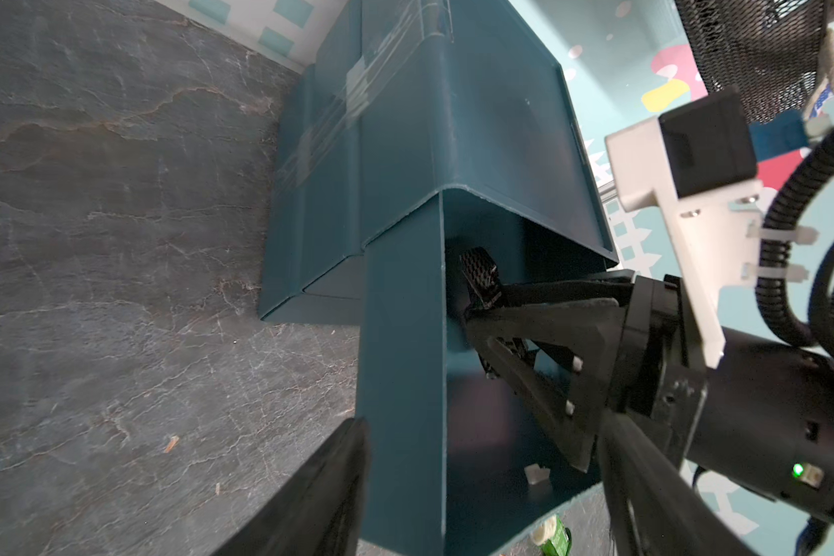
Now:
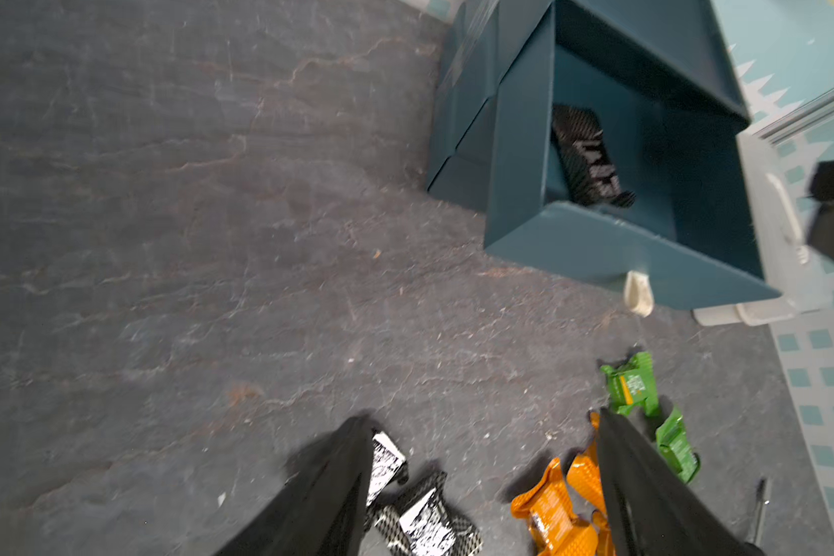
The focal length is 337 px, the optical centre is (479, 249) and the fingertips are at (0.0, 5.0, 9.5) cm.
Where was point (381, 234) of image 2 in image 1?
[179, 407]
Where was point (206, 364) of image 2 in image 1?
out of view
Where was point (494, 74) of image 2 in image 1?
[359, 228]
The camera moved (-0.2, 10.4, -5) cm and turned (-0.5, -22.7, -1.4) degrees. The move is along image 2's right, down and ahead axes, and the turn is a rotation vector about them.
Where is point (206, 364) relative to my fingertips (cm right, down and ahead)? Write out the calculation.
Match in image 1: out of view, so can't triangulate
Estimated depth ≈ 23.7 cm
Right of the camera ≈ -19.3 cm
Down from the camera ≈ 7.7 cm
From the fingertips = (right, down, depth) − fingertips = (-19.3, 7.7, 23.7) − (0.0, 5.0, 9.5) = (-19.3, 2.7, 14.2) cm
Would the fingertips close on that exact spot? no
